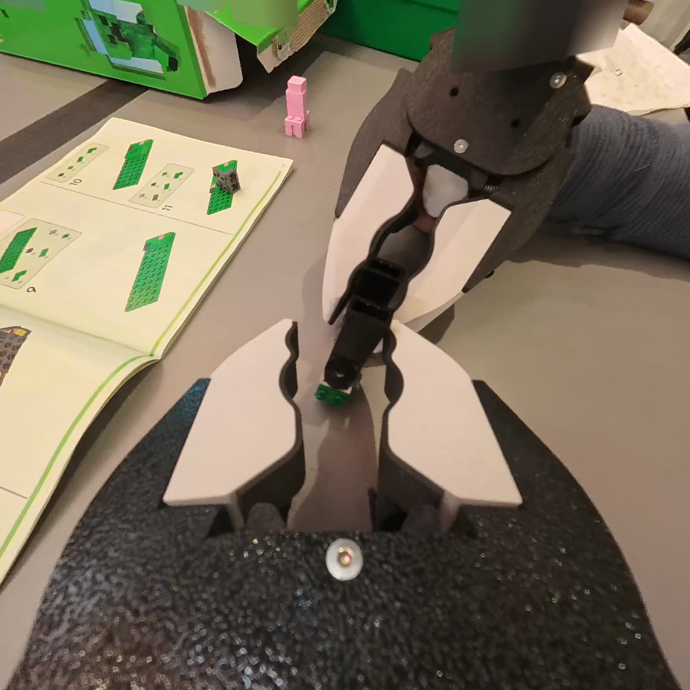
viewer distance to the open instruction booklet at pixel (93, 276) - 19.3 cm
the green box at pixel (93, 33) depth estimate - 28.6 cm
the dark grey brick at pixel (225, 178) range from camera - 23.1 cm
